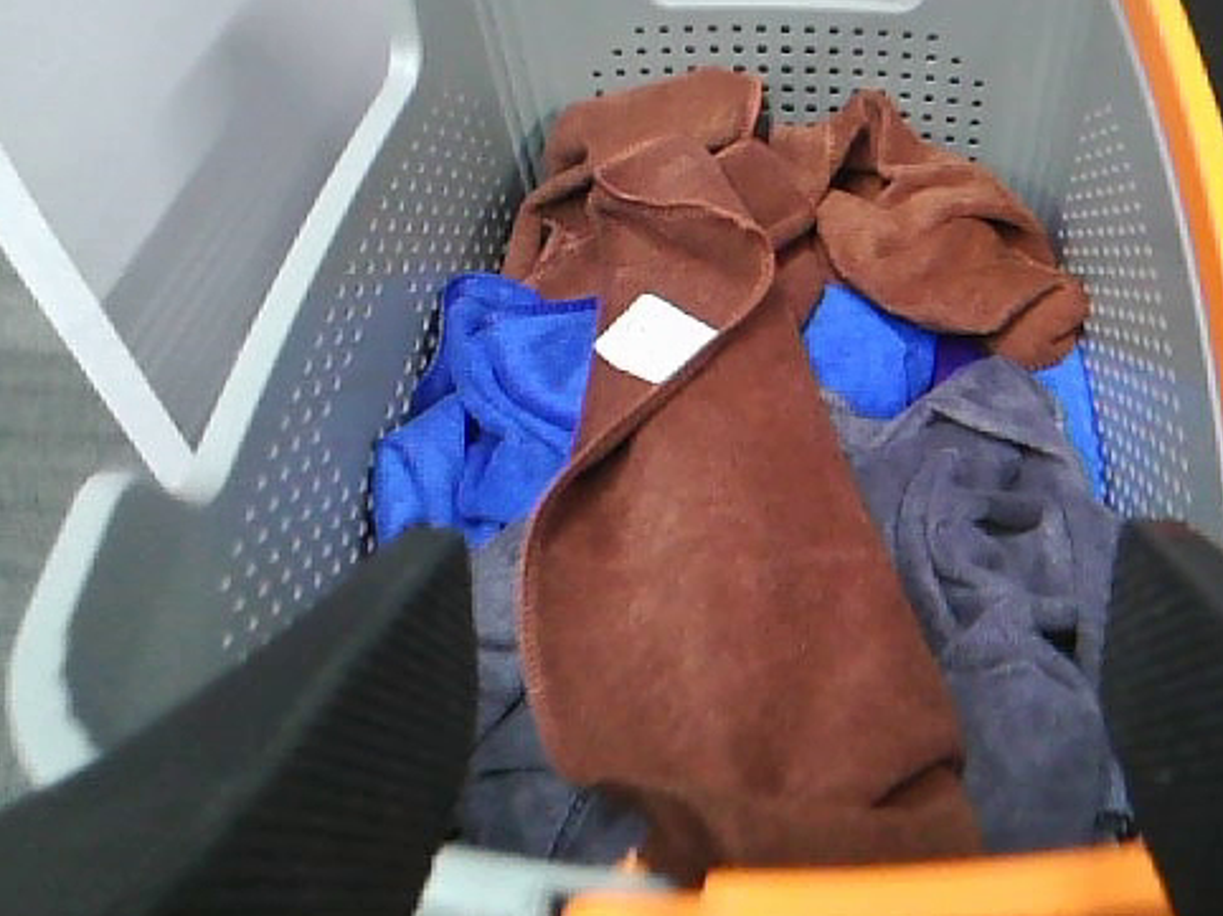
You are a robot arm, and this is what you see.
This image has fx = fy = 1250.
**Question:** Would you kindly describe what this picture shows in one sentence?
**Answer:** A grey perforated basket holds a pile of brown, blue and grey cloths, with dark gripper fingers visible at the lower left and right edges.

**Question:** Distance of the grey cloth seen at x=1008, y=546 relative to the blue cloth seen at x=498, y=404, in cm? Number only.
**Answer:** 17.9

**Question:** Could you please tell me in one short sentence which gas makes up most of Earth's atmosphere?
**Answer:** Nitrogen makes up most of Earth's atmosphere.

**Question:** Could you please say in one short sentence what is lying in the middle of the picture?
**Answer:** It is a brown cloth with a white tag on it.

**Question:** Camera distance of the rust-brown towel seen at x=726, y=490, in cm? Number only.
**Answer:** 37.2

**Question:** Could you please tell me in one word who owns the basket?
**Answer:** Unknown.

